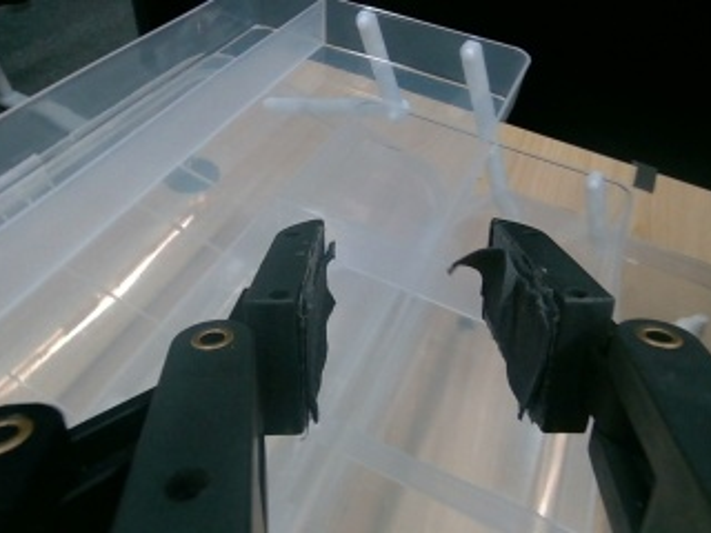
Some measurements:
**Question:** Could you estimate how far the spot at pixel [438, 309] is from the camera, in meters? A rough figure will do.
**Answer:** 0.37 m.

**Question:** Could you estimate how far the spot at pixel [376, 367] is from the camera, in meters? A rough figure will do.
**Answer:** 0.34 m.

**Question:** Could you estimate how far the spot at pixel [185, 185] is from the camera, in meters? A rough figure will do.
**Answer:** 0.44 m.

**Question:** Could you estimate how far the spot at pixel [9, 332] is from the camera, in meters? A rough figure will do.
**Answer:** 0.34 m.

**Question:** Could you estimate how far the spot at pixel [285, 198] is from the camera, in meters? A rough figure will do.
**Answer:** 0.44 m.

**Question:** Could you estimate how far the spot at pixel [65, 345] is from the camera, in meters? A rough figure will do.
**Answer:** 0.33 m.

